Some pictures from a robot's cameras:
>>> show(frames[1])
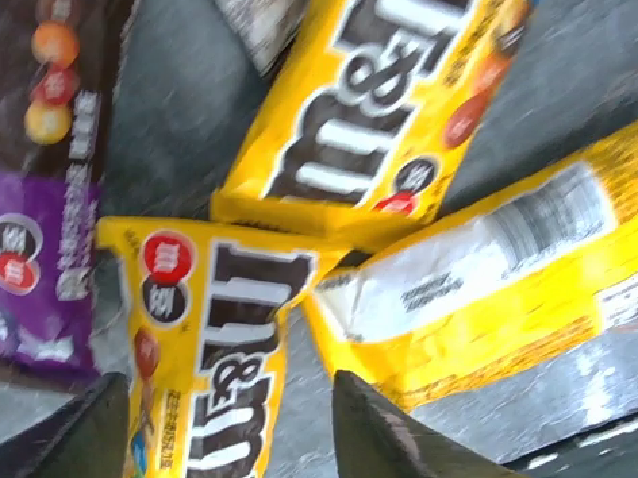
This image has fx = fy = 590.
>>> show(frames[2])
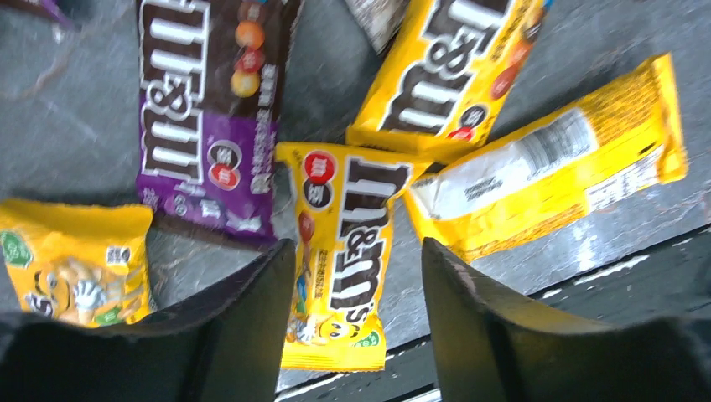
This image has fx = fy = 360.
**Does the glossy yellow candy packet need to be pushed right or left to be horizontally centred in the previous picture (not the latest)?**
Left

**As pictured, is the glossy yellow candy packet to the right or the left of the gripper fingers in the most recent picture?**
Right

